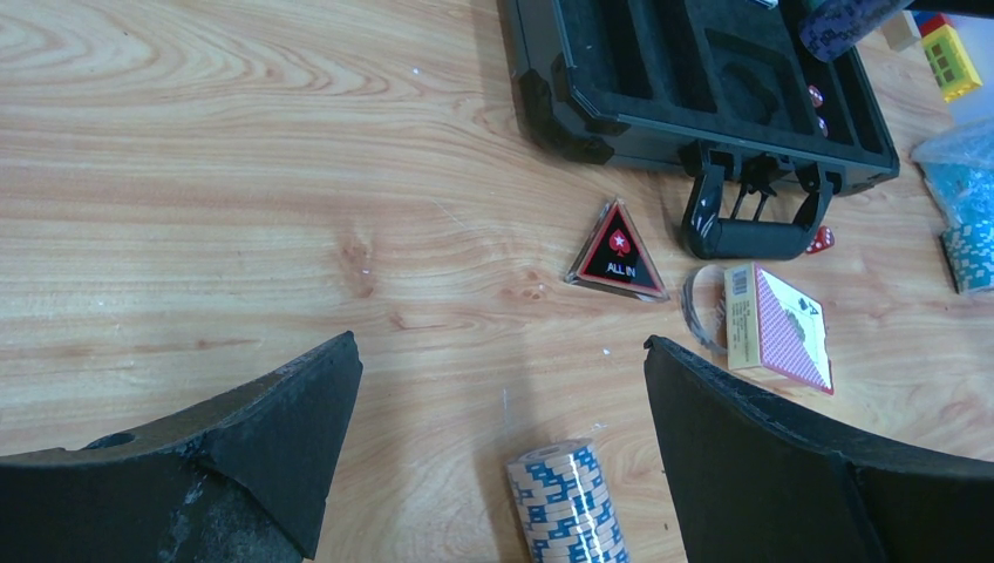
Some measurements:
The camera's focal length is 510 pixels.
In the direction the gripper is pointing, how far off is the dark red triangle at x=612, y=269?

About 10.8 cm

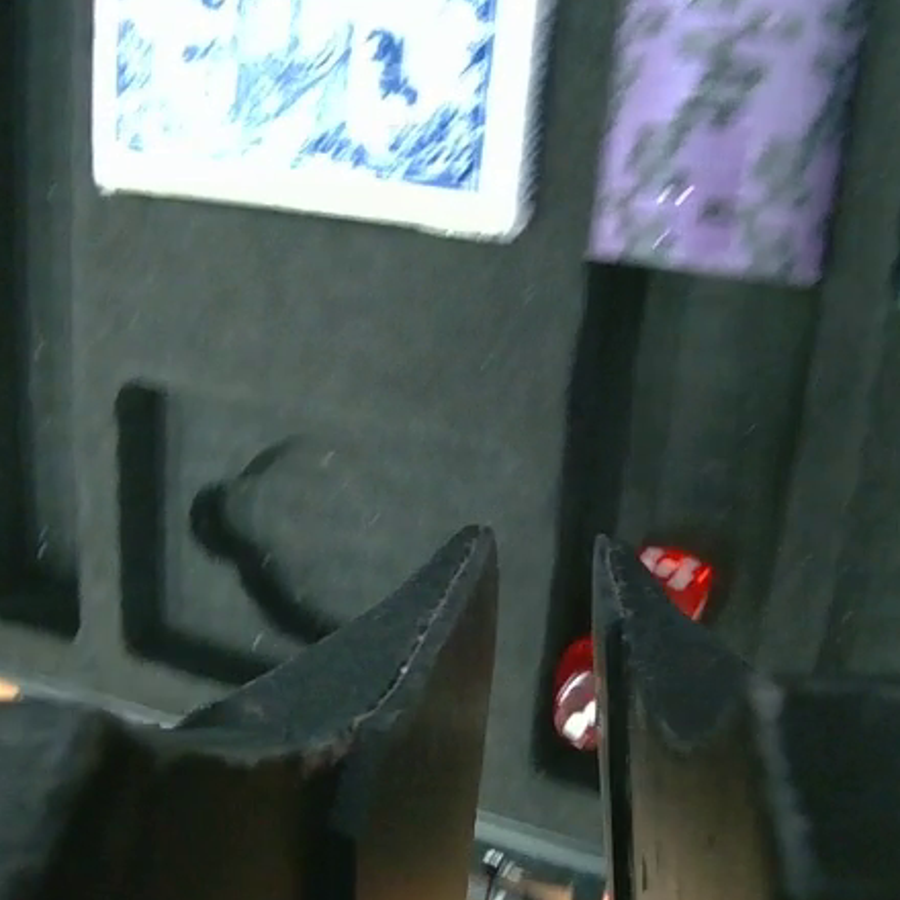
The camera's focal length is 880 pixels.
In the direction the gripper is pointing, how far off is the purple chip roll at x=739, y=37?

About 4.5 cm

